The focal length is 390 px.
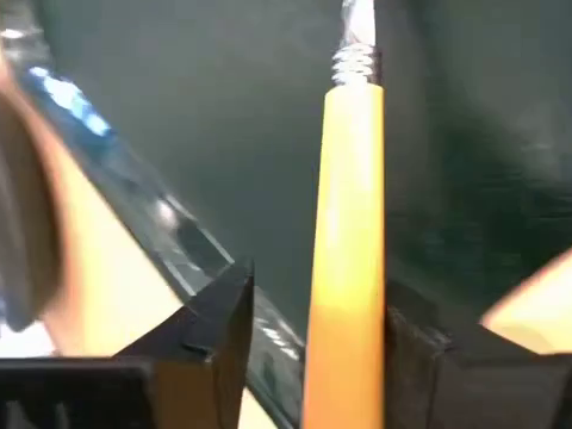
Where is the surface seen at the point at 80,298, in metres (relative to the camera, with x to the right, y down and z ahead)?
(-0.181, 0.074, 0.333)

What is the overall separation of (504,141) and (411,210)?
0.097ft

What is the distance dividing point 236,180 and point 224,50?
0.169ft

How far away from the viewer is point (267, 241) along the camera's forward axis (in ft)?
0.518

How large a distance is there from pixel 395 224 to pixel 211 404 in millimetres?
78

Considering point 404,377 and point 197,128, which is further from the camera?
point 197,128

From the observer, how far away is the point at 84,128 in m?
0.230

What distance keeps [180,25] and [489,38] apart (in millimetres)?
126

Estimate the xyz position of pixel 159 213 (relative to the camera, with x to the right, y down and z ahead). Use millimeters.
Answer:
(-65, 0, 195)

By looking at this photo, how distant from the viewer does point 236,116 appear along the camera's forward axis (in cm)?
15.5

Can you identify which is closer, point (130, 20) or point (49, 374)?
point (49, 374)

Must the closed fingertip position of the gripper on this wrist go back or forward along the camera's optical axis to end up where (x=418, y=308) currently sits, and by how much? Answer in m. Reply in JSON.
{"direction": "back", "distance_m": 0.034}

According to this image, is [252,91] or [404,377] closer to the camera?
[404,377]

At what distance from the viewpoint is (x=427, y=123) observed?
0.105 m

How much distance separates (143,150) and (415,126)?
0.498 ft

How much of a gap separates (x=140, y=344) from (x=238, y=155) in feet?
0.352

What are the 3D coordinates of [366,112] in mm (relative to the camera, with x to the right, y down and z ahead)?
(17, -22, 85)

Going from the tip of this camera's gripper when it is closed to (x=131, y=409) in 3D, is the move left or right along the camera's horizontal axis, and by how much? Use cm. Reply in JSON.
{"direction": "left", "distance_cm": 2.0}

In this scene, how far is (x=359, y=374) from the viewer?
7.2cm

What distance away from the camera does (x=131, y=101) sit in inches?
8.07

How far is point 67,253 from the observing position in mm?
327

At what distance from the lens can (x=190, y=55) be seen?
0.545ft

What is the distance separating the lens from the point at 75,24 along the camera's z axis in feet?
0.754

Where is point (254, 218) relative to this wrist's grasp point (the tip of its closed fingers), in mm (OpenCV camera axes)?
(-19, -17, 51)

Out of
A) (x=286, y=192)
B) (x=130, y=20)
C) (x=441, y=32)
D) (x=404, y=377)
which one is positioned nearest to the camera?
(x=404, y=377)

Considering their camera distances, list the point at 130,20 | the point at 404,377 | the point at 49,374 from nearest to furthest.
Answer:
the point at 49,374
the point at 404,377
the point at 130,20

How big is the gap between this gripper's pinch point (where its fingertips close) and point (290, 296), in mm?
47
